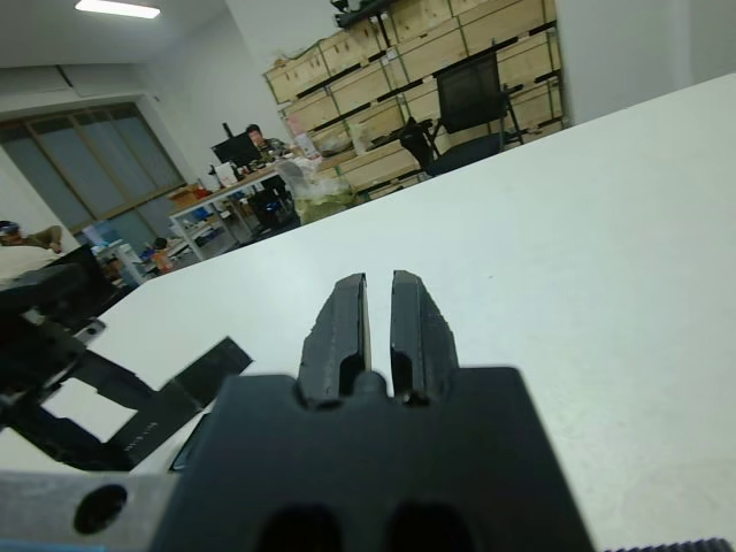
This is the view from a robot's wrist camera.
- camera-to-point at (68, 41) distance: 2.9 m
- depth of the point at (24, 91): 2.9 m
- the point at (338, 76) depth from viewpoint: 2.3 m
- measured depth of the point at (644, 45): 1.8 m
- the point at (186, 128) z-depth: 4.0 m
- the point at (245, 66) depth: 3.5 m
- the point at (263, 184) range from camera: 3.3 m
